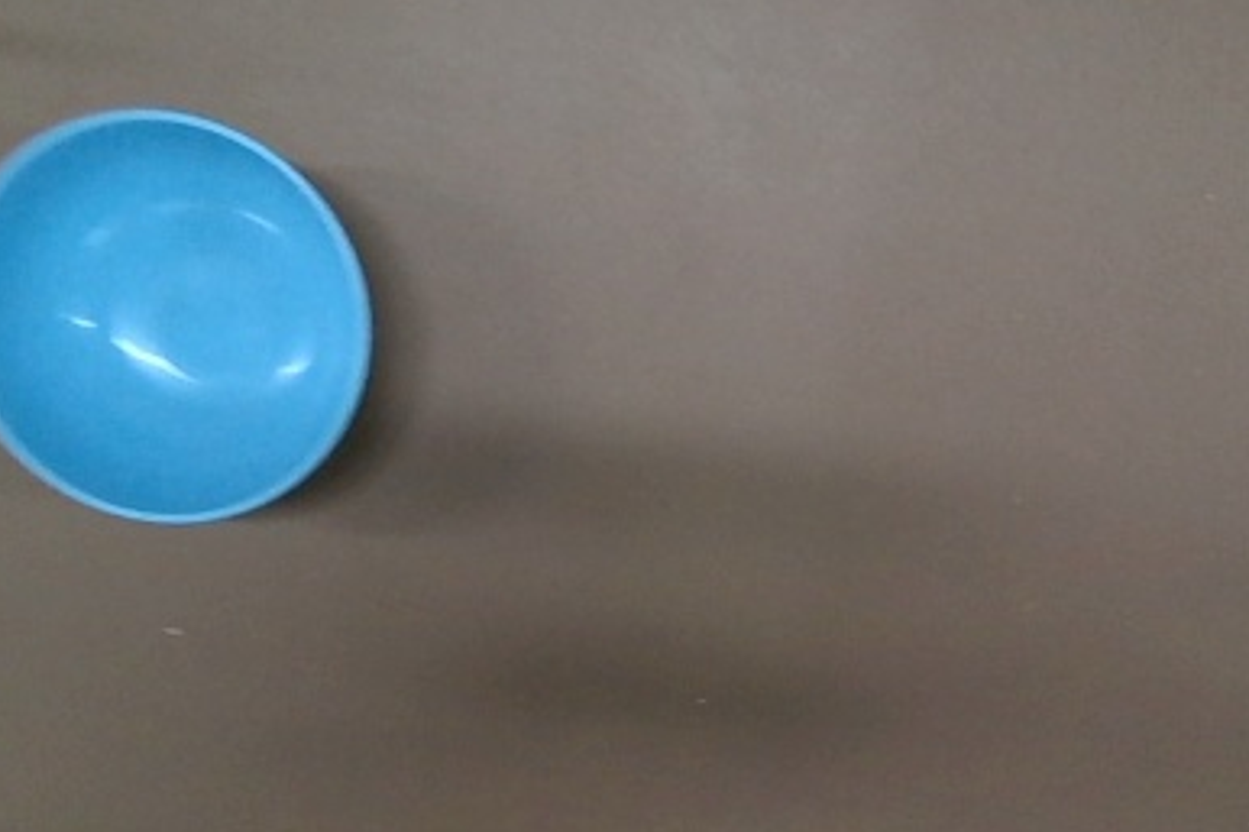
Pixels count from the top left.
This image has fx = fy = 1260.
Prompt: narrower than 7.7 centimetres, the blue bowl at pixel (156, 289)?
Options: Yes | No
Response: No

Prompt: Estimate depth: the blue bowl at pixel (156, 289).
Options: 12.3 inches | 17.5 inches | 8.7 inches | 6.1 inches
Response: 17.5 inches

